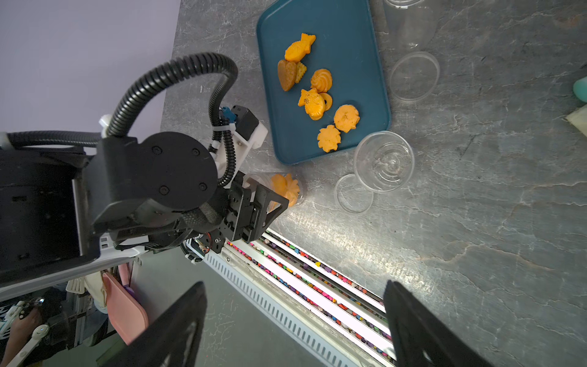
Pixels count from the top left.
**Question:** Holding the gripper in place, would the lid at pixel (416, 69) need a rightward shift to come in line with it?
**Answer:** No

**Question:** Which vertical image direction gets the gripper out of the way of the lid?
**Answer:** Down

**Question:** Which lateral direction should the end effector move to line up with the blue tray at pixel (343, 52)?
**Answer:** Right

